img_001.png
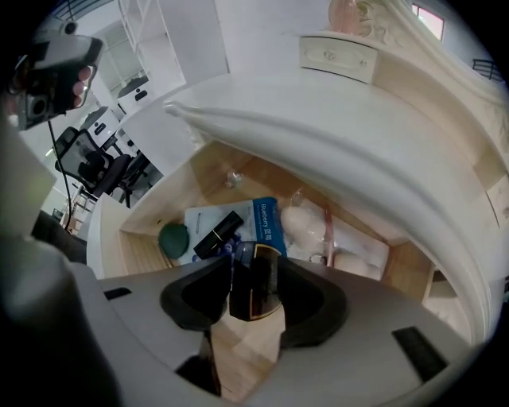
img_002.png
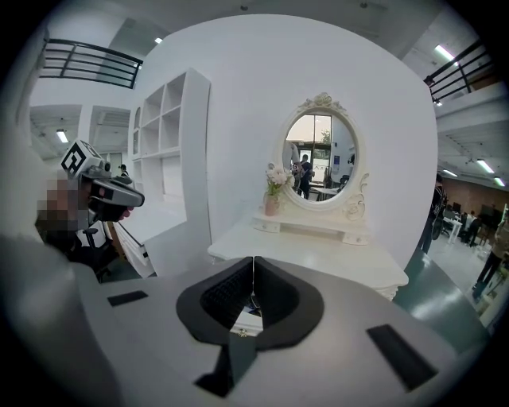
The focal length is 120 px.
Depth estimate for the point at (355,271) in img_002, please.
38.6 centimeters, roughly.
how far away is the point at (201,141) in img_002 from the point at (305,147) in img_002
About 74.3 centimeters apart.
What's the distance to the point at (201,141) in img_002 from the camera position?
The camera is 82.8 centimeters from the point at (201,141) in img_002.
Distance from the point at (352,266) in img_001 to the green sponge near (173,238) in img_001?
Straight line: 23.8 centimeters.
